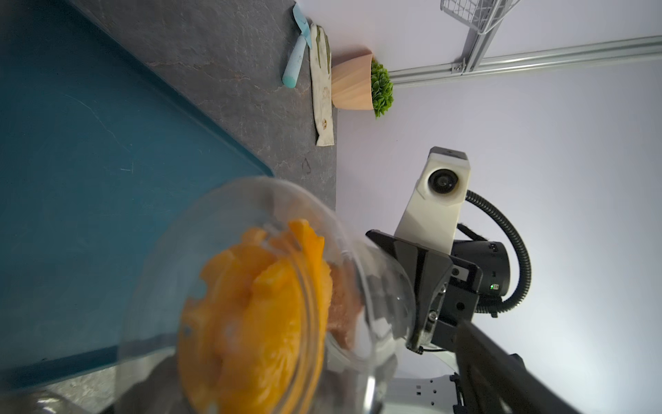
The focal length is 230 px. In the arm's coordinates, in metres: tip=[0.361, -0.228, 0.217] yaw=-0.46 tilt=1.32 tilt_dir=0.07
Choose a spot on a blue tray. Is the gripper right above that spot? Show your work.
Blue tray: at (111, 151)
Where the gripper would land: (50, 292)
Offset right in the picture ≈ 0.027 m
Offset up in the picture ≈ 0.092 m
Picture right, in the arm's axes = (cos(yaw), sin(yaw)) = (cos(-0.46), sin(-0.46)) = (0.896, -0.444)
Picture up, in the arm's axes = (-sin(yaw), cos(yaw)) = (0.444, 0.896)
Move = offset right × picture right + offset up × picture up = 0.027 × (0.896, -0.444) + 0.092 × (0.444, 0.896) = (0.065, 0.070) m
Target = tip + move = (0.361, -0.228) + (0.065, 0.070) = (0.426, -0.158) m
Distance to move = √(0.065² + 0.070²) = 0.096 m
Lined up (within 0.02 m)? 0.096 ≥ 0.02, so no
